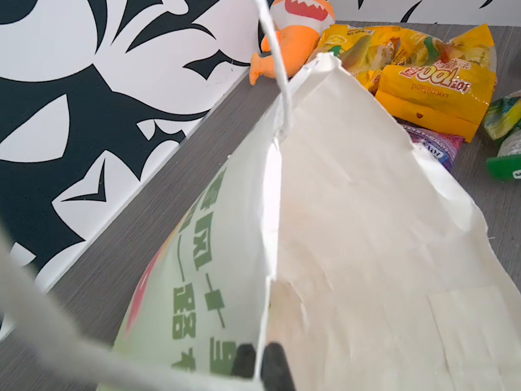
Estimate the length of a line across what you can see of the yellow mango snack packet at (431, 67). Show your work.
Real size ≈ 13.9 cm
Edge pixels: (395, 56), (493, 88)
Size in the image = √((493 − 395)² + (88 − 56)²) = 103 px
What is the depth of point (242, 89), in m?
0.649
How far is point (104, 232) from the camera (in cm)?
51.3
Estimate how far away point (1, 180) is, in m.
0.423
